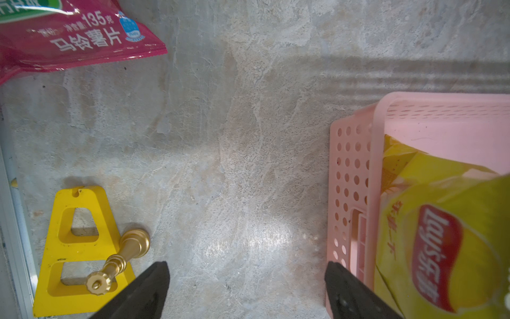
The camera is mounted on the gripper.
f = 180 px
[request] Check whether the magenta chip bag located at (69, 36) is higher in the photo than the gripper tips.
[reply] Yes.
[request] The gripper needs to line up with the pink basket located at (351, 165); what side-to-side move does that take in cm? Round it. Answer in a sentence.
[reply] It comes to 10cm right.
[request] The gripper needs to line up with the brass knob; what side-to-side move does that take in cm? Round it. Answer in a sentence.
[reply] It comes to 12cm left.
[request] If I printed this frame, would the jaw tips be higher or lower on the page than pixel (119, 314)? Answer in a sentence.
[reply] The jaw tips are higher in the frame.
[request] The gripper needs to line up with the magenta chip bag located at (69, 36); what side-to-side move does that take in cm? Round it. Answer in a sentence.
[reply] It comes to 13cm left.
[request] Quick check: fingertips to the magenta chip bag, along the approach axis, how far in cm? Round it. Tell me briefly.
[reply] About 9cm.
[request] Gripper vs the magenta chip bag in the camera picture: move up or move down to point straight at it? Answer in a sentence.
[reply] Shift up.
